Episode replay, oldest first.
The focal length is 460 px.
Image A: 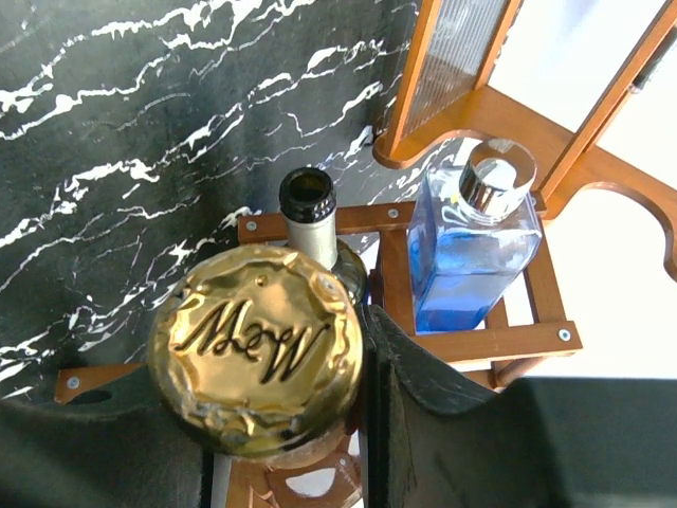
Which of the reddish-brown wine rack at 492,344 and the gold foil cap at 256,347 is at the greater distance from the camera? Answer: reddish-brown wine rack
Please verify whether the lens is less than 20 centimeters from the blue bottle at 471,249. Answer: No.
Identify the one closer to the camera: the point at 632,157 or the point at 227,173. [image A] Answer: point at 227,173
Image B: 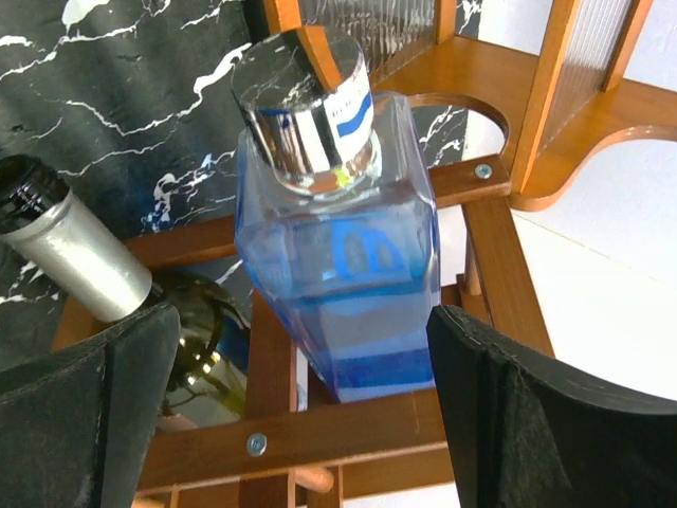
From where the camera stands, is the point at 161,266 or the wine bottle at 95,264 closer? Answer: wine bottle at 95,264
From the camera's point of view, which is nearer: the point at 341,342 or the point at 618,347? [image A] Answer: point at 341,342
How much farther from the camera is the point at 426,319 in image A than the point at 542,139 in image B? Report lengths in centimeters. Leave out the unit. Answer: 7.7
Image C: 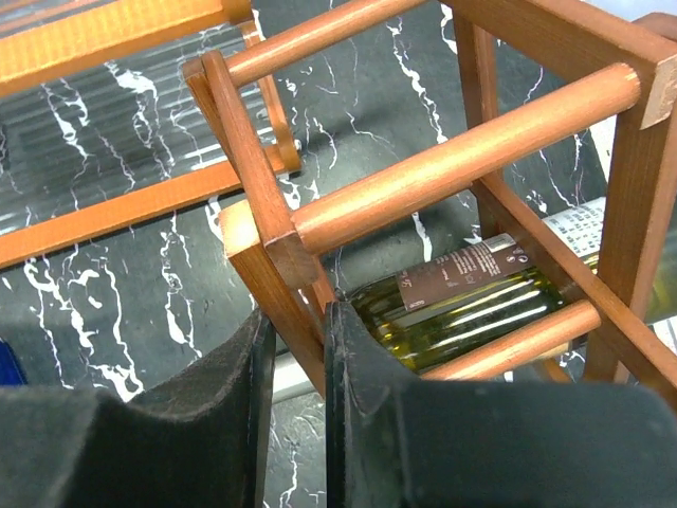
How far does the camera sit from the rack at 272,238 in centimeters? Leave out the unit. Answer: 10.9
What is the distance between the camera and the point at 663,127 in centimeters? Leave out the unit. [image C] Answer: 12.5
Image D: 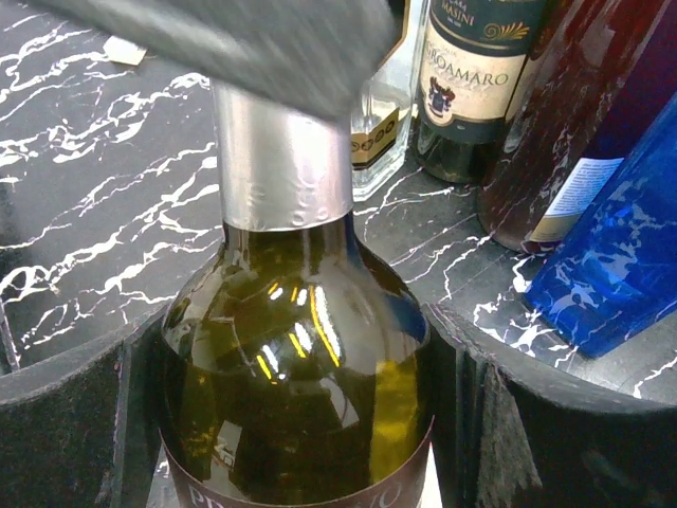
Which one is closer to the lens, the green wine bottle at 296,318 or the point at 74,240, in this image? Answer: green wine bottle at 296,318
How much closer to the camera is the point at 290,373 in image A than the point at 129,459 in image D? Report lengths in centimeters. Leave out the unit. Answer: 2.8
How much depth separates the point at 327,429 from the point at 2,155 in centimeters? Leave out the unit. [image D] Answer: 29.4
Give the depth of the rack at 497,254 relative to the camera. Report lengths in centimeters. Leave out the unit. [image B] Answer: 20.4
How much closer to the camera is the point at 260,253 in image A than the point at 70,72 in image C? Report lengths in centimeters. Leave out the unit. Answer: 10.9
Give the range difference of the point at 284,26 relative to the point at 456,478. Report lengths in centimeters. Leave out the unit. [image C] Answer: 31.2
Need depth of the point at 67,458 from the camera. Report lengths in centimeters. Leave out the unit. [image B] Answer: 8.2
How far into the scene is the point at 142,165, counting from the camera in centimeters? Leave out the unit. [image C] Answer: 34.0
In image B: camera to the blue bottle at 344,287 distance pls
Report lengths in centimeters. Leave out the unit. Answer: 14.8
